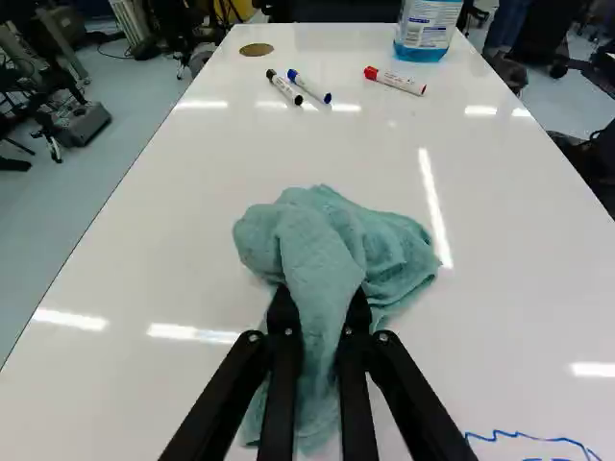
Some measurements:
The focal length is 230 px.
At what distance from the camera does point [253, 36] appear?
Around 577 millimeters.
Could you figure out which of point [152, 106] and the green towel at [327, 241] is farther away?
Point [152, 106].
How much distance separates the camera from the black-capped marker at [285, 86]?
Around 395 millimeters.
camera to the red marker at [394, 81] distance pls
Around 410 millimeters.
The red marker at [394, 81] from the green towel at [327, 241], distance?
Around 409 millimeters.
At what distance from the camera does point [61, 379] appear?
Around 168 millimeters.
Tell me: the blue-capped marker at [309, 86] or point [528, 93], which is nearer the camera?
The blue-capped marker at [309, 86].
